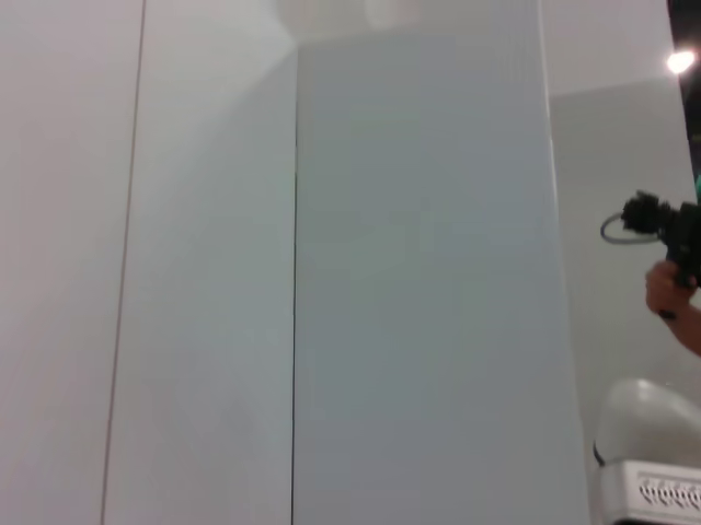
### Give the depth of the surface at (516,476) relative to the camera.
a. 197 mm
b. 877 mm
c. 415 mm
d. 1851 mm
b

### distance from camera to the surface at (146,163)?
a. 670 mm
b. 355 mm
a

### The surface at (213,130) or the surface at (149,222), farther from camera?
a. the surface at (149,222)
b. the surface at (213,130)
b

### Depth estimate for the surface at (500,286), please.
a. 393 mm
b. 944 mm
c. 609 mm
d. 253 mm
b

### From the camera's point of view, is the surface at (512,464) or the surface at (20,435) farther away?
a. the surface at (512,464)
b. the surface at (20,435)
a

